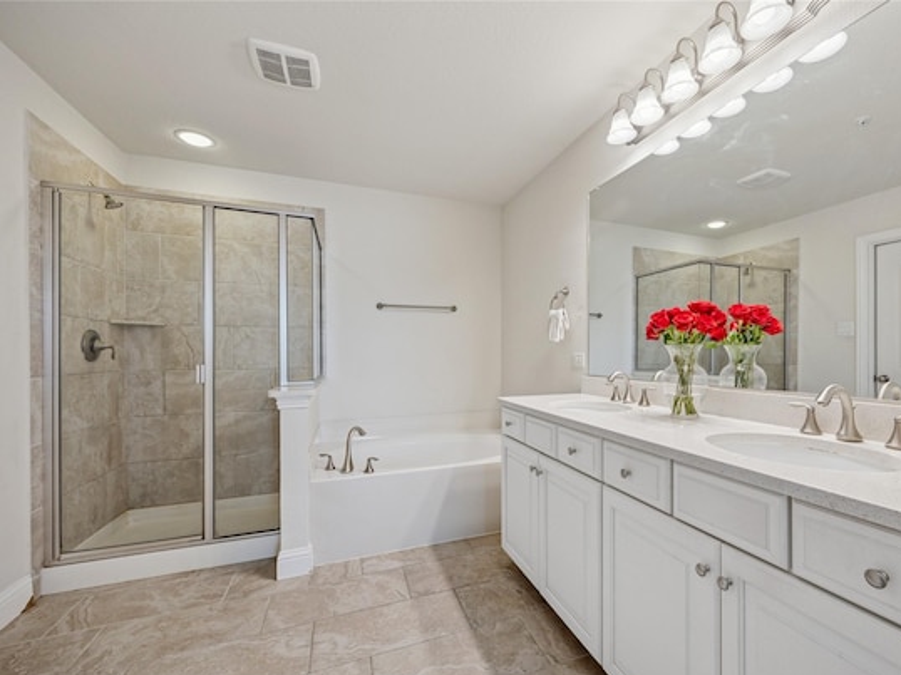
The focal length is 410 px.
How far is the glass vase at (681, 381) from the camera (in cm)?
152.9
